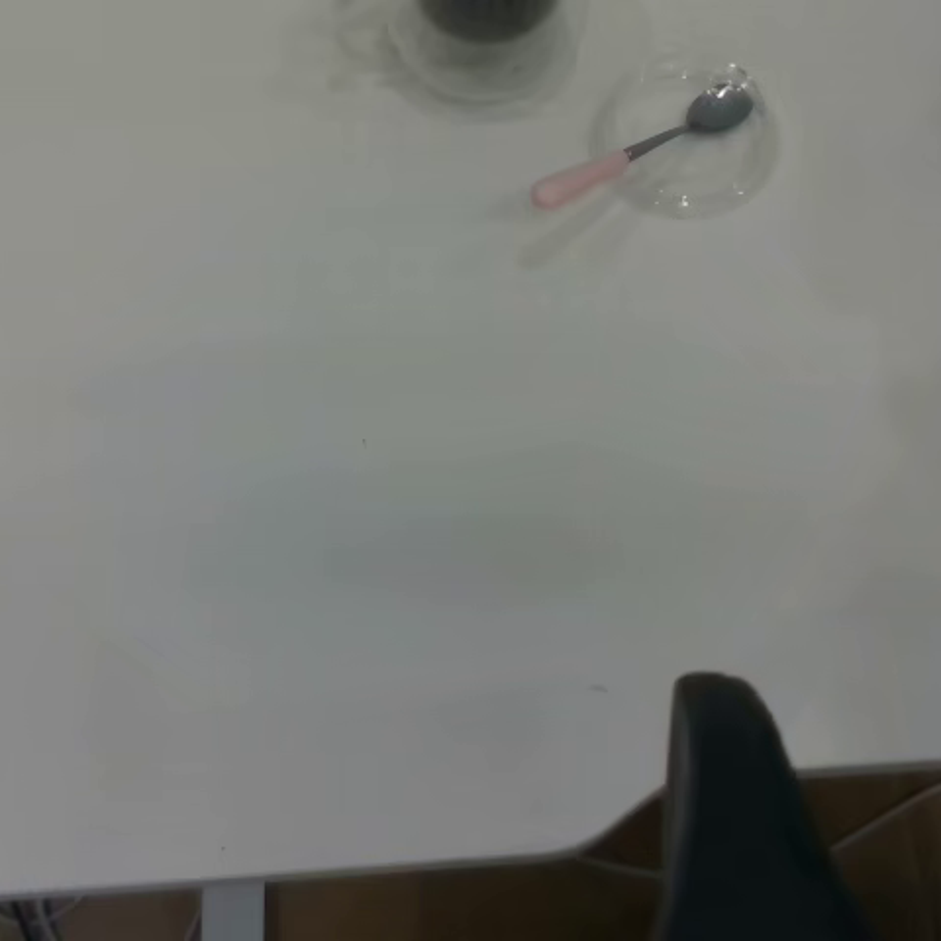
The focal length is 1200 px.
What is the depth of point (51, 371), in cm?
53.8
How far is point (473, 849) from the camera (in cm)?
45.0
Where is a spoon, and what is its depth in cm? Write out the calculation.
Position in the image: (722, 106)
Edges: (541, 207), (747, 94)
Size in pixels = √((747 − 541)² + (207 − 94)²) = 235 px
Actual size ≈ 11.8 cm
Depth = focal length × actual size ÷ size in pixels = 1200 × 11.8 ÷ 235 = 60.3 cm
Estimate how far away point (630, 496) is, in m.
0.507
